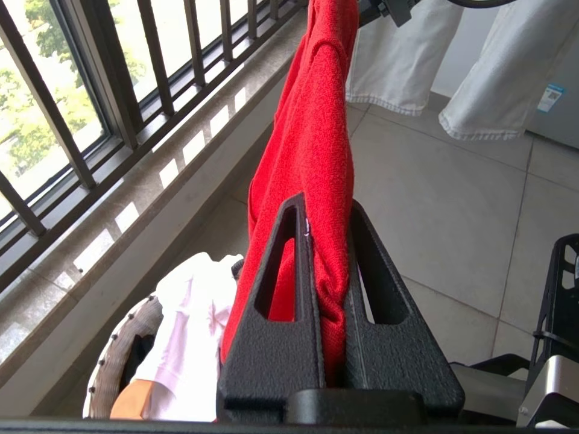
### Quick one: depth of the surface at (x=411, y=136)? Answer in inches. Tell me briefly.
57.4 inches from the camera.

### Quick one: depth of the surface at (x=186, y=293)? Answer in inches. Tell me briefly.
25.5 inches from the camera.

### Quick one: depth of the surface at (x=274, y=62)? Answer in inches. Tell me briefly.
47.2 inches from the camera.

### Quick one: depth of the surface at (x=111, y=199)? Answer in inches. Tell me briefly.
33.6 inches from the camera.

